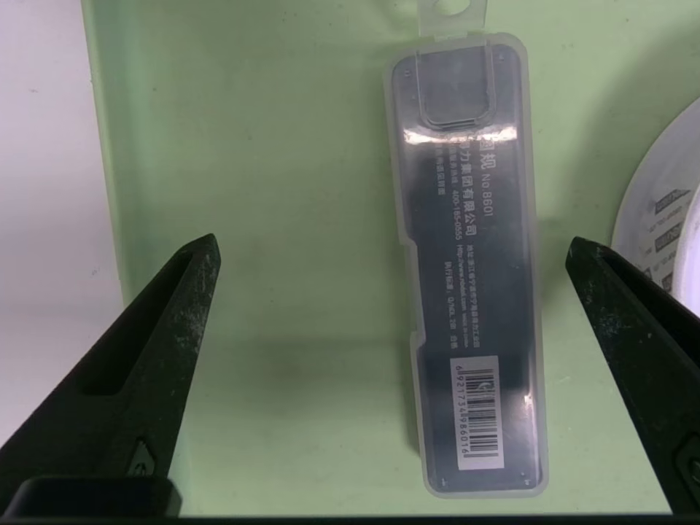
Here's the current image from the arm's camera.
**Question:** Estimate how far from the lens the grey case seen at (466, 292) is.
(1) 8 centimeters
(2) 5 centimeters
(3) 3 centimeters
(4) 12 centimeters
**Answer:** (4)

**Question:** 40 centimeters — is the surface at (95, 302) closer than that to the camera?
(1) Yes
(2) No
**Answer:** (1)

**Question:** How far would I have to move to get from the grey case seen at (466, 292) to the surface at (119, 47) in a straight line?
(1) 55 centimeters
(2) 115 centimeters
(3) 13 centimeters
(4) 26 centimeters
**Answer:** (3)

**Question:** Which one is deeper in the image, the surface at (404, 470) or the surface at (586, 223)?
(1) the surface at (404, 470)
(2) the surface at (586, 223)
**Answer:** (1)

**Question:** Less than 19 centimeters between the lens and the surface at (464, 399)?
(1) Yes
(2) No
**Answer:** (1)

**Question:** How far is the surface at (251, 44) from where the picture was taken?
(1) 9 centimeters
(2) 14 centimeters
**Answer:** (2)

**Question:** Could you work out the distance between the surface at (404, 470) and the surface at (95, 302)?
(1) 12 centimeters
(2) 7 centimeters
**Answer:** (1)

